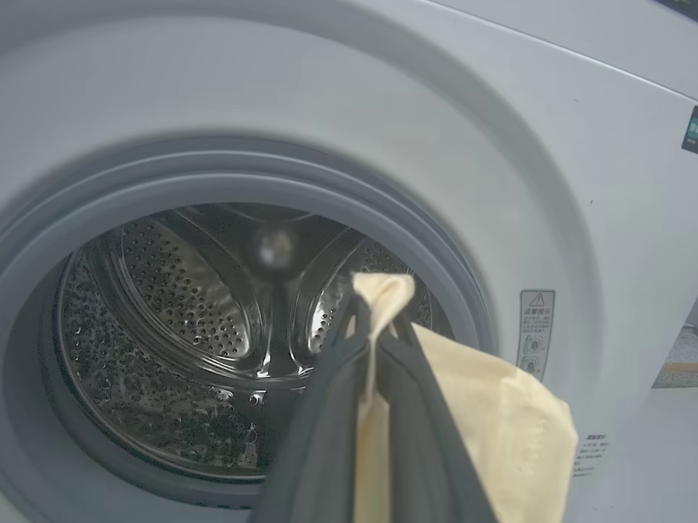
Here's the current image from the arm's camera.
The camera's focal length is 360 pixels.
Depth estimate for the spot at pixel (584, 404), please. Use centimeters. 23.7 cm
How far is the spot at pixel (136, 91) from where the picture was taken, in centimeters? 13.7 cm
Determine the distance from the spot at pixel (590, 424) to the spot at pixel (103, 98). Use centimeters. 34.0 cm
